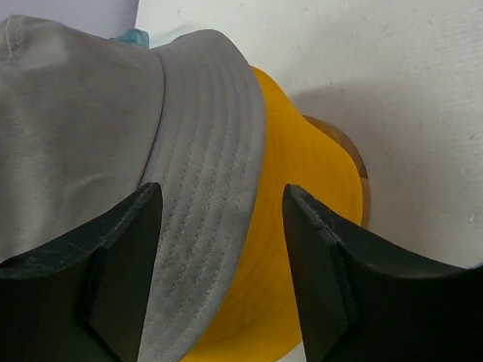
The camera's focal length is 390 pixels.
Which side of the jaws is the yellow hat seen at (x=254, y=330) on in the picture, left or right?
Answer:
right
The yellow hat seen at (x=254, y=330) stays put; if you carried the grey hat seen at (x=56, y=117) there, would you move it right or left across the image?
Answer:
right
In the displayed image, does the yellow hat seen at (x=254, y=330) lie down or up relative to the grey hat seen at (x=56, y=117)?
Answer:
down
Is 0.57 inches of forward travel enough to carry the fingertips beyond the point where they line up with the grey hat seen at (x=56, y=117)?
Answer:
no
